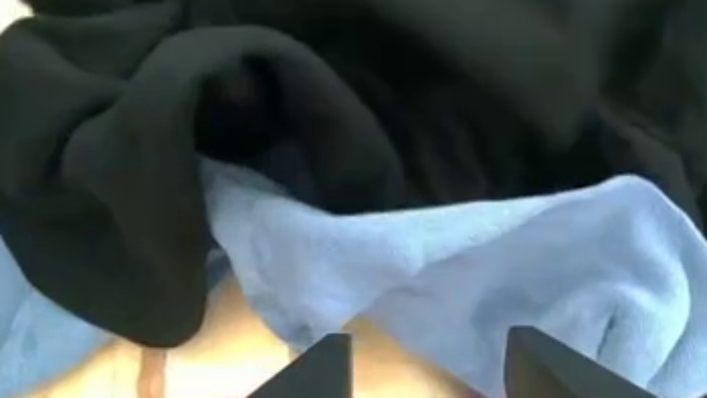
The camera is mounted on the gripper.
required lateral move for the grey-blue sock at (536, 273): right
forward gap from the jaw tips along the gripper's pointing direction to the grey-blue sock at (536, 273): 77 mm
